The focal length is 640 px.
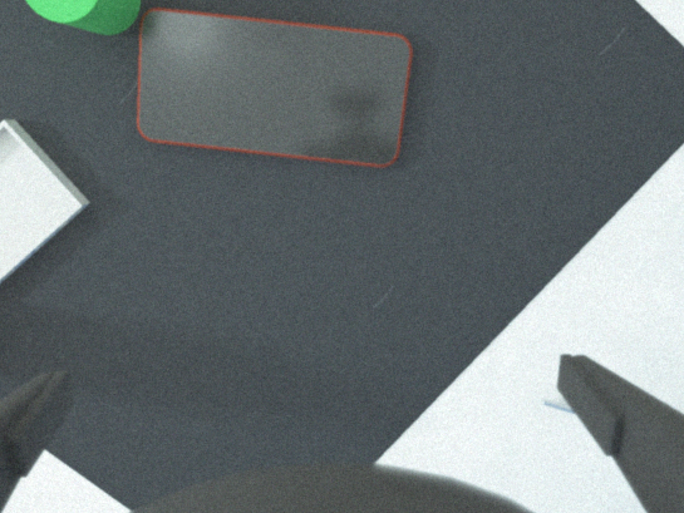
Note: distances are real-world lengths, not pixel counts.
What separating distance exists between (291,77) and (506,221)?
0.521ft

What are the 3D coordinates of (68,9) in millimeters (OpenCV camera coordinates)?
(-138, -125, 321)

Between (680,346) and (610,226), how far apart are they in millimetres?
96

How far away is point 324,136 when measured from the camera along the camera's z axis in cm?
38.4

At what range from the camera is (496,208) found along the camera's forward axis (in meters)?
0.40

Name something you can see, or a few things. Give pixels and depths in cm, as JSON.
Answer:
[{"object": "phone", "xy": [272, 87], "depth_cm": 37.8}]

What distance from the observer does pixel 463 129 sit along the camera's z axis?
15.35 inches

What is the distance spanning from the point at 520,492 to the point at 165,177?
0.32 metres

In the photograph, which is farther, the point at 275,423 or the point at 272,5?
the point at 275,423

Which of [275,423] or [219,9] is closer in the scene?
[219,9]

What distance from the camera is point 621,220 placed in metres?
0.40

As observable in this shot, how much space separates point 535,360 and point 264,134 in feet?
0.75

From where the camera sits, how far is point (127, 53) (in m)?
0.38

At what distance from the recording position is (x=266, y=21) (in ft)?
1.22

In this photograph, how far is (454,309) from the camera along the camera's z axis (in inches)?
16.38

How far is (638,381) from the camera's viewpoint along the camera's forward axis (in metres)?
0.43

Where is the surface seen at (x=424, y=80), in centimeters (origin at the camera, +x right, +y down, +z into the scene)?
(4.9, -10.5, 38.4)
